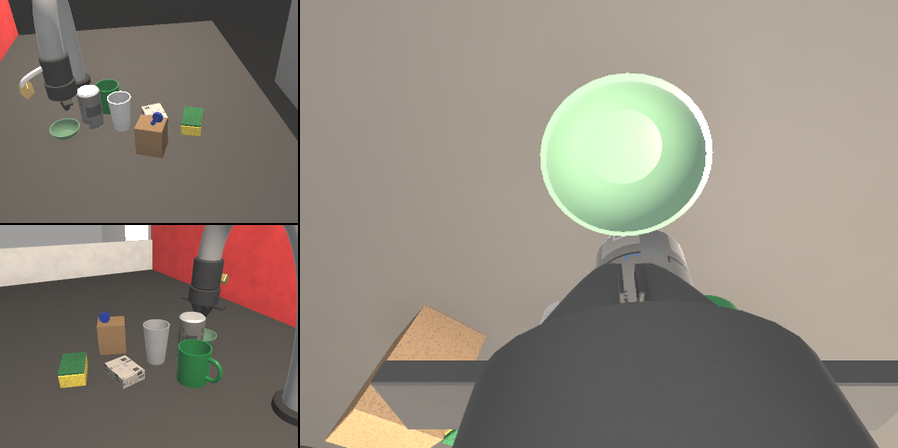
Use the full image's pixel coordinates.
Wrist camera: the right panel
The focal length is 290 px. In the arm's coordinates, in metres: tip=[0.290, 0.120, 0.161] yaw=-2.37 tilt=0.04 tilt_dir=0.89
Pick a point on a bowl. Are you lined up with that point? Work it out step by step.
Bowl: pixel (626, 154)
Where the gripper would land: (622, 177)
Gap right in the picture ≈ 0.002 m
Gap up in the picture ≈ 0.015 m
Picture right, in the arm's axes = (cos(yaw), sin(yaw)) = (cos(-2.37), sin(-2.37)) = (-0.717, -0.697)
Picture up, in the arm's axes = (-sin(yaw), cos(yaw)) = (0.697, -0.717)
Move = gap right × picture right + gap up × picture up = 0.002 × (-0.717, -0.697) + 0.015 × (0.697, -0.717) = (0.009, -0.012) m
Target = tip + move = (0.290, 0.120) + (0.009, -0.012) = (0.299, 0.108) m
Distance to move = √(0.009² + (-0.012)²) = 0.015 m
Lined up (within 0.02 m)? 0.015 < 0.02, so yes
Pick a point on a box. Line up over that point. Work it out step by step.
Box: pixel (416, 344)
Where the gripper would land: (622, 177)
Gap right in the picture ≈ -0.166 m
Gap up in the picture ≈ -0.136 m
Picture right, in the arm's axes = (cos(yaw), sin(yaw)) = (cos(-2.37), sin(-2.37)) = (-0.717, -0.697)
Picture up, in the arm's axes = (-sin(yaw), cos(yaw)) = (0.697, -0.717)
Move = gap right × picture right + gap up × picture up = -0.166 × (-0.717, -0.697) + (-0.136) × (0.697, -0.717) = (0.024, 0.213) m
Target = tip + move = (0.290, 0.120) + (0.024, 0.213) = (0.314, 0.333) m
Distance to move = √(0.024² + 0.213²) = 0.214 m
Lined up before moving (within 0.02 m)? 0.214 ≥ 0.02, so no
